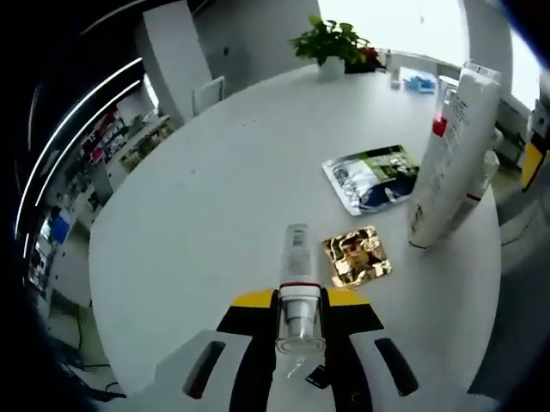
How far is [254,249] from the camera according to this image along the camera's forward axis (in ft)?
0.703

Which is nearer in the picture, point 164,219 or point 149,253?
point 149,253

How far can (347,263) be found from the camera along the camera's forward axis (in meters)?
0.178

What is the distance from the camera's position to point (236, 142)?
16.11 inches

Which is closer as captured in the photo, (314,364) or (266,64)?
(314,364)

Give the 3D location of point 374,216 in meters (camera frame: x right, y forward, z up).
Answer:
(0.099, 0.207, -0.007)

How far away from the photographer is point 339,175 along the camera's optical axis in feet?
0.848

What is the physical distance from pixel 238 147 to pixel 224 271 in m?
0.294

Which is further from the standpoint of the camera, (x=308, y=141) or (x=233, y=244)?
(x=308, y=141)

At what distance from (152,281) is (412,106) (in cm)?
74.9

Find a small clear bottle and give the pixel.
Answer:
(297, 283)

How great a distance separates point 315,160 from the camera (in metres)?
0.297

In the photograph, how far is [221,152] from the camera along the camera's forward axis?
1.299 ft

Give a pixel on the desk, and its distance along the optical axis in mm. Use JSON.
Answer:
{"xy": [206, 206], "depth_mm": 283}

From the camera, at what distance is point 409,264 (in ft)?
0.526

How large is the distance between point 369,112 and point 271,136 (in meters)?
0.265

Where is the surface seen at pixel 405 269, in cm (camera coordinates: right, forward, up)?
(11.8, 15.8, -6.2)

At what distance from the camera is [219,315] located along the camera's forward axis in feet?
0.550

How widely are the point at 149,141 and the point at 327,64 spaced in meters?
3.672
